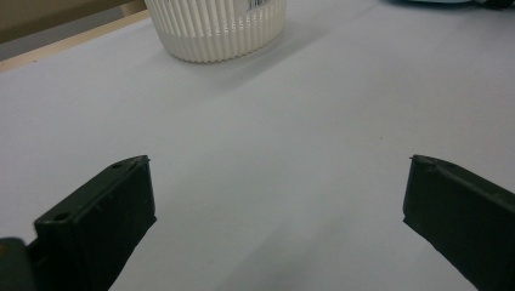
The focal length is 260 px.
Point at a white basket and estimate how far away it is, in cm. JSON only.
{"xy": [211, 30], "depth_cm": 25.0}
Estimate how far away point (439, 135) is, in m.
0.195
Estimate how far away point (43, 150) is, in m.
0.210
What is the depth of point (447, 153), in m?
0.183
